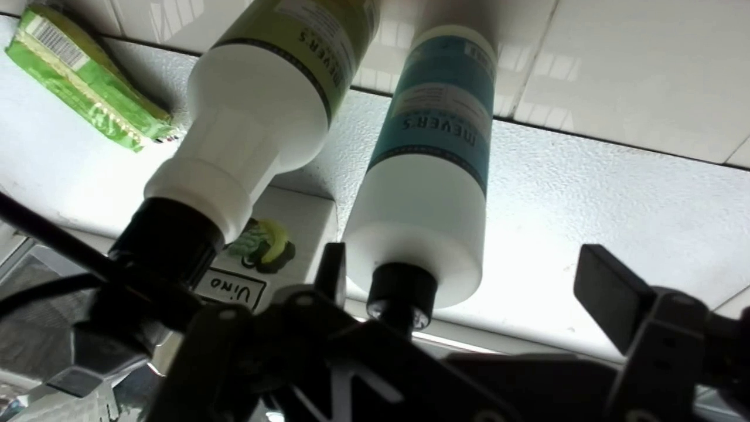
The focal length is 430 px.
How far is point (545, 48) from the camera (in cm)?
27.3
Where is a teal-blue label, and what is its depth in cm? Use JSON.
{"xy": [435, 140], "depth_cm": 19.5}
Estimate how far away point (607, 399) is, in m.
0.07
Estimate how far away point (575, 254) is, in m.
0.41
